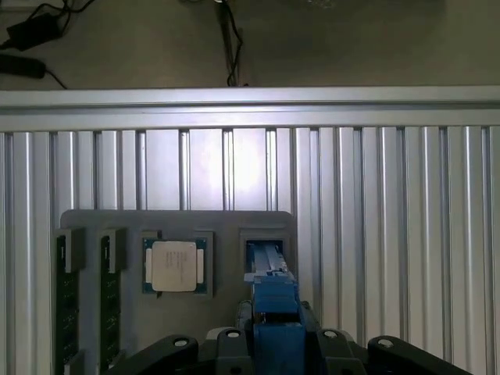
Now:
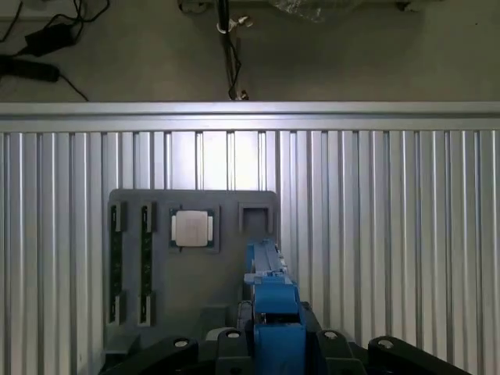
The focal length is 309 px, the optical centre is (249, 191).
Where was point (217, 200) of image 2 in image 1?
[210, 225]
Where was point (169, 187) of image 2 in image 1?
[143, 207]
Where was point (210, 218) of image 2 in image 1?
[200, 252]
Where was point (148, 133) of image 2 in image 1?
[113, 133]
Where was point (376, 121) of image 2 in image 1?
[430, 113]
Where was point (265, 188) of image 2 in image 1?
[275, 207]
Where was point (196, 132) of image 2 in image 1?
[180, 130]
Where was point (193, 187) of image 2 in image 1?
[176, 207]
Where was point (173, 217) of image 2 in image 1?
[148, 251]
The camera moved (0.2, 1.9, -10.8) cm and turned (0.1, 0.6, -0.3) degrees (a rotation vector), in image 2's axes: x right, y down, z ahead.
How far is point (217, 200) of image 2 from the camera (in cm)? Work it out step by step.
In image 1: (210, 225)
Lens distortion: small
With the camera's turn undone = (210, 225) rotated by (-0.1, -0.6, 0.3) degrees = (207, 225)
Disparity in y = 225 - 200 = 25 px
Pixels from centre = 225 - 191 = 34 px
Depth = (focal length * move down - pixels from centre * move ahead) / disparity = (309 * 1.9 - 34 * (-10.8)) / 25 = (587.1 - (-367.2)) / 25 = 954.3 / 25 = 38.2 cm
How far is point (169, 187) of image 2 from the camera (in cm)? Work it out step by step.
In image 1: (143, 207)
Lens distortion: small
With the camera's turn undone = (143, 207) rotated by (-0.1, -0.6, 0.3) degrees = (139, 207)
Disparity in x = 139 - 169 = -30 px
Pixels from centre = 139 - 249 = -110 px
Depth = (focal length * move right - pixels from centre * move ahead) / disparity = (309 * 0.2 - (-110) * (-10.8)) / (-30) = (61.8 - 1188) / (-30) = -1126.2 / (-30) = 37.5 cm
